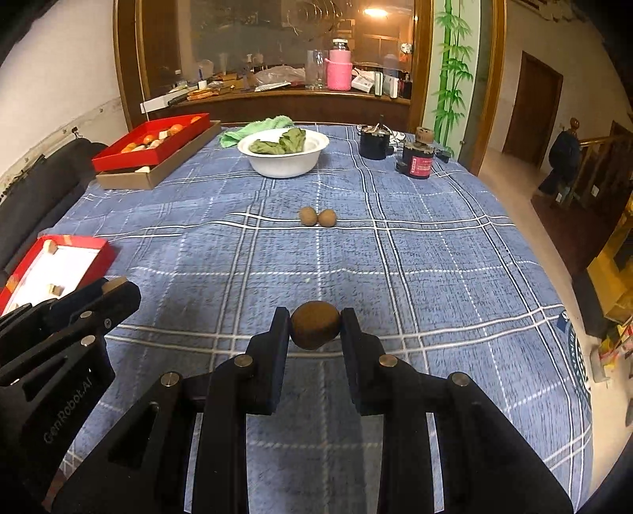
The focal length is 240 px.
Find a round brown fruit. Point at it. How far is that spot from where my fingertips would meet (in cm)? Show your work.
Where the fingertips would meet: at (315, 324), depth ≈ 12.9 cm
Round brown fruit: at (315, 322), depth ≈ 10.9 cm
Ahead = object depth - fingertip depth = 10.9 - 12.9 = -2.0 cm
Right of the fingertips ≈ 0.0 cm
Down from the fingertips ≈ -0.7 cm
Distance = √(ahead² + right² + down²) = √((-2.0)² + 0.0² + (-0.7)²) = 2.1 cm
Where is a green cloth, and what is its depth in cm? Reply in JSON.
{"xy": [229, 138], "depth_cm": 49.6}
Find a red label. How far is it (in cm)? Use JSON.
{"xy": [420, 165], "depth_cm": 37.2}
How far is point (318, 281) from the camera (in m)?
0.230
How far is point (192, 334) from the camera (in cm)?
18.6
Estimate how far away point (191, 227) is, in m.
0.287
